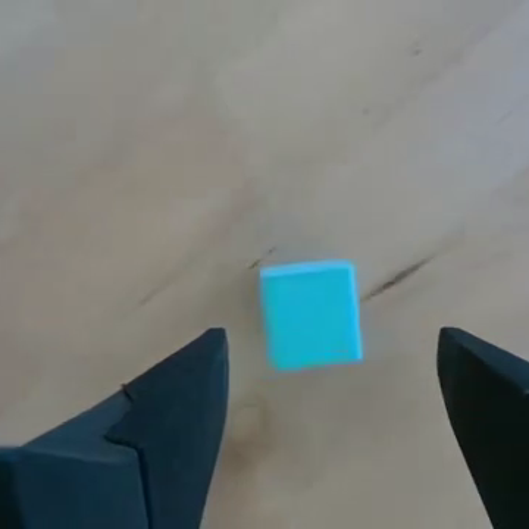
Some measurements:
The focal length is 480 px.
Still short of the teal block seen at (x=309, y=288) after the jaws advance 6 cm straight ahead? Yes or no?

no

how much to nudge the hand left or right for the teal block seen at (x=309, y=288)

left: 0.2 cm

